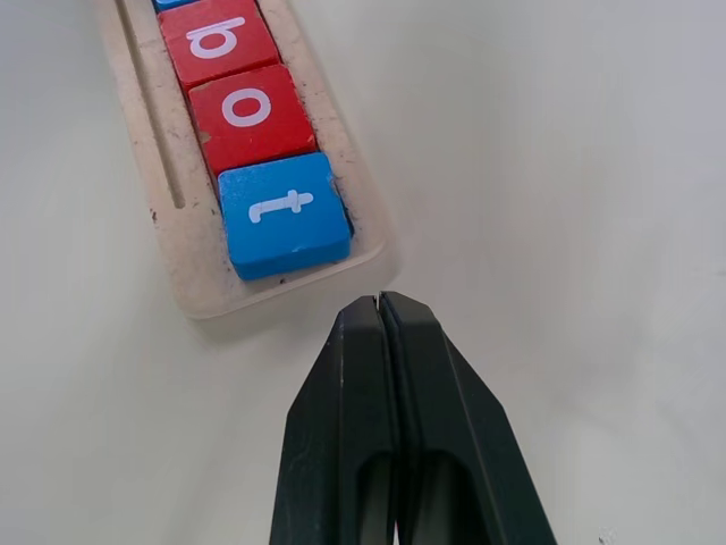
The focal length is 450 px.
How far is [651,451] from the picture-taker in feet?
0.385

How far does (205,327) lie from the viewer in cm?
12.1

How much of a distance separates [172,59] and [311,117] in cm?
4.8

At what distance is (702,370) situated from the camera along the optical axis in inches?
4.88

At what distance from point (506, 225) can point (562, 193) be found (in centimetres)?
2.2

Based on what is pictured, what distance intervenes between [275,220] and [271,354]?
0.036m

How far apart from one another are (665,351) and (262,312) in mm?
114

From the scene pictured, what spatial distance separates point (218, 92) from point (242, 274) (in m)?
0.057

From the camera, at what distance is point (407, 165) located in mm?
142

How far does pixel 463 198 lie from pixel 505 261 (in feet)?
0.078

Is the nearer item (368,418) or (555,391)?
(368,418)

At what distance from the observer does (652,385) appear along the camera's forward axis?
12.2 centimetres

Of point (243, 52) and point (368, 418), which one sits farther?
point (243, 52)

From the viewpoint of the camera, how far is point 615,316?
12.8cm

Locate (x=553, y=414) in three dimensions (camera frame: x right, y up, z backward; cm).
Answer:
(5.3, -3.9, -12.0)

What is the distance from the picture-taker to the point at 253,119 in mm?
127

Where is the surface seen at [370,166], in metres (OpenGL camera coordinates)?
(0.004, 0.033, -0.141)

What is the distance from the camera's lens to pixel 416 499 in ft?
0.199

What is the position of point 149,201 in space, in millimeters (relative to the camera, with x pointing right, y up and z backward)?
(-58, 20, -125)

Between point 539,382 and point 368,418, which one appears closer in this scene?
point 368,418

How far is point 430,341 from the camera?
0.241ft
